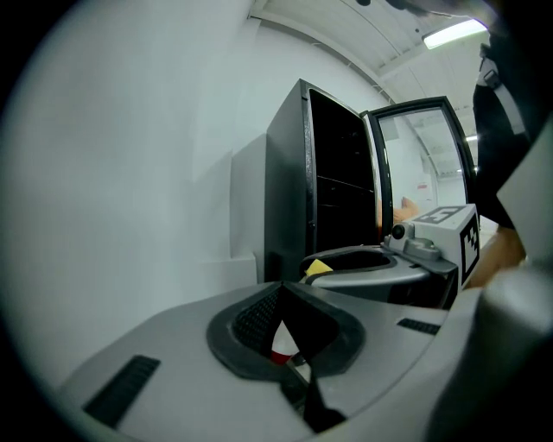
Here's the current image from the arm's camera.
Judging from the image, how far is the surface at (196, 161) from the surface at (285, 124)? Measure in centimetres. Leave out the unit.
38.1
Judging from the image, how far is the surface at (283, 137) from the surface at (275, 235)? Measure in centimetres. Leave out the unit.
38.5
Judging from the image, how far is the surface at (211, 145) from the surface at (270, 110)? Measure in centimetres. Leave out the unit.
44.0
